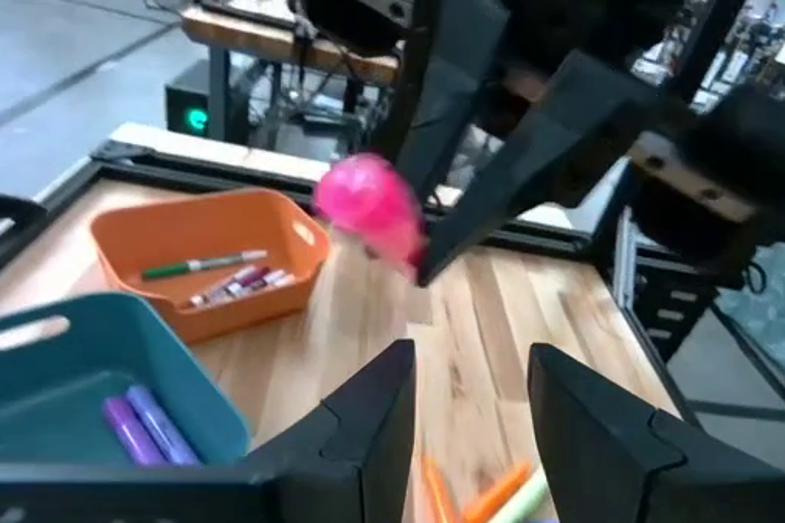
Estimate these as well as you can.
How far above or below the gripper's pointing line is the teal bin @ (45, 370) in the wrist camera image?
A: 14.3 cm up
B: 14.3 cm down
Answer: B
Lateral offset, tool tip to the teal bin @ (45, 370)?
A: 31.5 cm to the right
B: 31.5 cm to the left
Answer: B
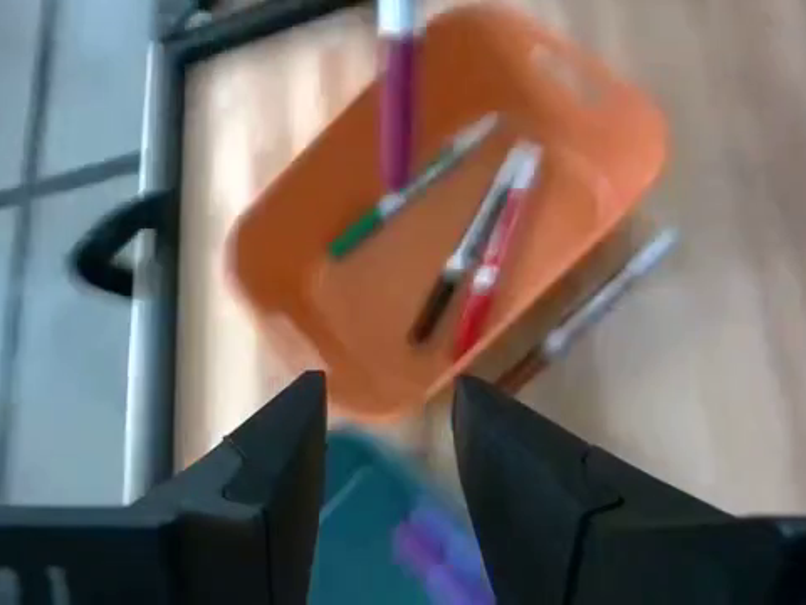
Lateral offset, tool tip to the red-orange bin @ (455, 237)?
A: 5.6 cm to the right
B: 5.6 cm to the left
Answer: A
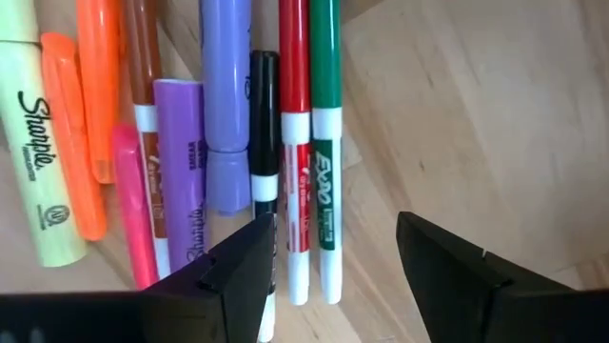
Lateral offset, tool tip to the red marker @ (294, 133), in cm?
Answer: 1.7 cm to the left
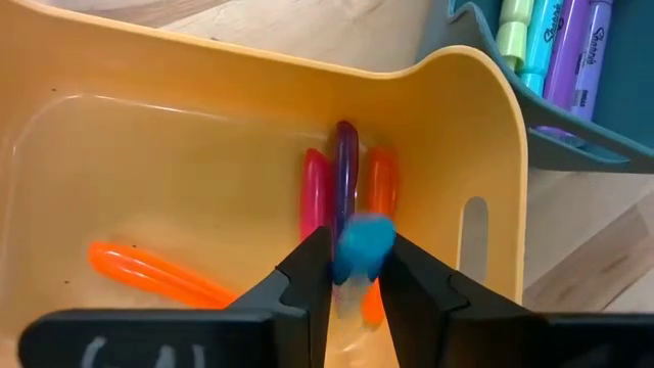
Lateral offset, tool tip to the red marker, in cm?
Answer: 1.7 cm to the left
